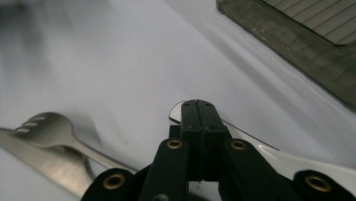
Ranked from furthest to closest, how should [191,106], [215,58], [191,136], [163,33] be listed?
1. [163,33]
2. [215,58]
3. [191,106]
4. [191,136]

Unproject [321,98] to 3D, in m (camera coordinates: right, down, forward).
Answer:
(0.095, -0.002, 0.122)

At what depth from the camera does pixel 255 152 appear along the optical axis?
0.066m

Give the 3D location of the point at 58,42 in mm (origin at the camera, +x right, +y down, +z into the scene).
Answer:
(-123, -60, 190)

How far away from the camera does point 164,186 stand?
5.1 centimetres

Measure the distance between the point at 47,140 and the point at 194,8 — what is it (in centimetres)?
16.9

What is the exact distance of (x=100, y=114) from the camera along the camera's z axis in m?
0.139

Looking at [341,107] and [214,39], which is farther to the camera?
[214,39]

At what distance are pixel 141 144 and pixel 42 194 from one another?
0.069 m

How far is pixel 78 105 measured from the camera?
0.146m

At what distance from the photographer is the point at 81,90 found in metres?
0.154

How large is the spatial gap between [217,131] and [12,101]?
180mm

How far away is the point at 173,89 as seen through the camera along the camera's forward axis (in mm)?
141

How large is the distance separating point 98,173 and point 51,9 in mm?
218

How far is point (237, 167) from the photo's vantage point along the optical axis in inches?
2.32

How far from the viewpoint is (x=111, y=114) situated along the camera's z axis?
13.8cm

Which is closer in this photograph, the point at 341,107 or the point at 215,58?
the point at 341,107

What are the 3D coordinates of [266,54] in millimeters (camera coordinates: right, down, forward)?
(69, -36, 145)

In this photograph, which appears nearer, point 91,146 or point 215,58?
point 91,146

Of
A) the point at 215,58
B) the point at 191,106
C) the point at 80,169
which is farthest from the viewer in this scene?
the point at 215,58

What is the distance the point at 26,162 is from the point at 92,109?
5.5cm

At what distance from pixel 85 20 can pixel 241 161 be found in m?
0.217

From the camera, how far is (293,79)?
0.131m
